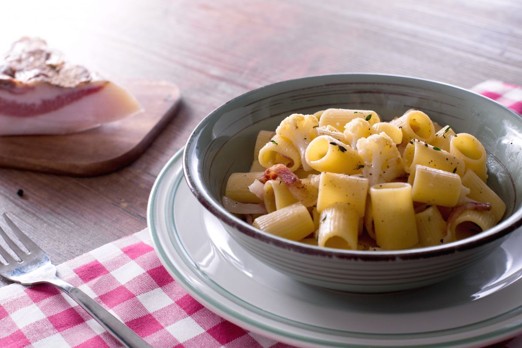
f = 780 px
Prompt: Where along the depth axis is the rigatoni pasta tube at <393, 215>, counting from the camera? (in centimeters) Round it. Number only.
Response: 33

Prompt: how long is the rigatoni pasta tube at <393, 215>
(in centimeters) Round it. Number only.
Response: 3

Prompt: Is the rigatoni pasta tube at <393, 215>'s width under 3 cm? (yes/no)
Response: Yes

